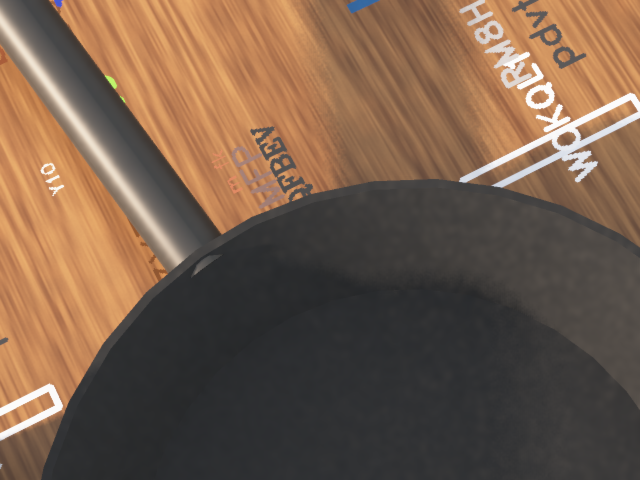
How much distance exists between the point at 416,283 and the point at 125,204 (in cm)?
10.6

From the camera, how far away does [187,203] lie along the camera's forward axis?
14.78 inches

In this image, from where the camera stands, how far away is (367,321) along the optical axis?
1.332 ft

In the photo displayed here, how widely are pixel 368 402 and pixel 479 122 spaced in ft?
0.38

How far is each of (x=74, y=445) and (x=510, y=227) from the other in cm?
15.8

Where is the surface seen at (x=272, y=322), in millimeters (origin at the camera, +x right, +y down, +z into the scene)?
(-17, 29, 403)

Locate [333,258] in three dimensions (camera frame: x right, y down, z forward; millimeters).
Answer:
(5, 6, 394)

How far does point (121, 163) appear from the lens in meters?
0.37

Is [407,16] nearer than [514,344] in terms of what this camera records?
No

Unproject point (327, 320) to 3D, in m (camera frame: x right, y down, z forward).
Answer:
(0.003, 0.028, 0.406)

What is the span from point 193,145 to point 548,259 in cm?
13.8

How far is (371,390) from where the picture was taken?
399 mm

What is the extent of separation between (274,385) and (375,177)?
0.283 feet

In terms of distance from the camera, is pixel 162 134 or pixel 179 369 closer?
pixel 179 369

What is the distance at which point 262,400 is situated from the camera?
398mm

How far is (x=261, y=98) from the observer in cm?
43.5

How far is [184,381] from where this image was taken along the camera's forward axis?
1.282 feet

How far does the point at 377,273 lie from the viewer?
0.40 metres

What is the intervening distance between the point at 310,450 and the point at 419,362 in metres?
0.05

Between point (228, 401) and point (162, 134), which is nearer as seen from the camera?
point (228, 401)

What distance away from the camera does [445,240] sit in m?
0.39
